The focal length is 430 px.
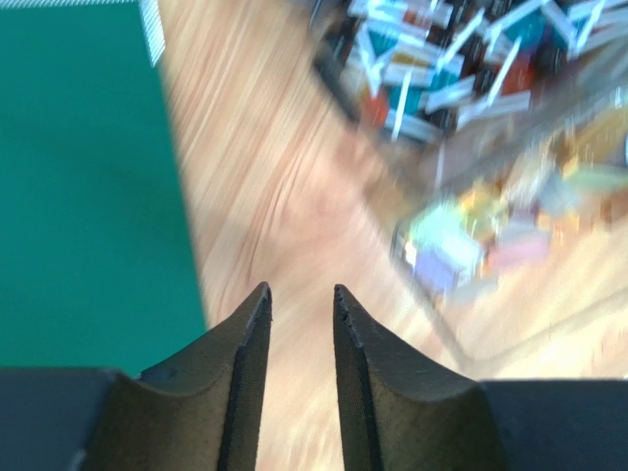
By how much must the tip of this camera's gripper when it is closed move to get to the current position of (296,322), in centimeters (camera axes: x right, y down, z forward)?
(-0.6, 2.8, 8.9)

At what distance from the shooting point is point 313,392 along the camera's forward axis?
0.25 metres

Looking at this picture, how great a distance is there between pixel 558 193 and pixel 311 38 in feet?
0.45

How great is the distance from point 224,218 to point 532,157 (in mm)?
149

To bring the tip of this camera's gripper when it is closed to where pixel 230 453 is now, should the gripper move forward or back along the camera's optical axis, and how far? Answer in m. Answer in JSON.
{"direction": "back", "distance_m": 0.083}

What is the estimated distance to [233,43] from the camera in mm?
190

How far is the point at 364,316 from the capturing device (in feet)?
0.36

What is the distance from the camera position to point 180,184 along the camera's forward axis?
0.682ft

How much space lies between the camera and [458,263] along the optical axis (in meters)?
0.23

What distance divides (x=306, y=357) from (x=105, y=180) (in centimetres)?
14.3

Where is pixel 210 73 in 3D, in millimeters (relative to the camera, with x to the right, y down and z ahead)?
(-48, -74, 194)

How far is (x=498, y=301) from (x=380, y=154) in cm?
10.9

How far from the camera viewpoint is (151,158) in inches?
7.88

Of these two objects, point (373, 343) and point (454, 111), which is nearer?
point (373, 343)

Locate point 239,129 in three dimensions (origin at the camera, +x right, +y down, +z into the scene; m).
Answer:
(-0.036, -0.050, 0.203)

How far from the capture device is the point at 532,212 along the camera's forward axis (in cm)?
20.9

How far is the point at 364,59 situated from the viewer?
0.602ft

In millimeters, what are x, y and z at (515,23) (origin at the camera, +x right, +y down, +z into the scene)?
(84, -88, 178)

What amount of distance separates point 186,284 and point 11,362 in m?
0.10

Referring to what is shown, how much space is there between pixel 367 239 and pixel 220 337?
0.457ft

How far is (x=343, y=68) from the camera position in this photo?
0.611 feet

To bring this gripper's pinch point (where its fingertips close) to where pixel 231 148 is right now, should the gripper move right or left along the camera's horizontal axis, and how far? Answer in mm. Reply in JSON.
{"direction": "left", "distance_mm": 36}

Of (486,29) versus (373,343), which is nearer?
(373,343)

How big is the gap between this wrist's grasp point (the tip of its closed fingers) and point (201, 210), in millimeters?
91
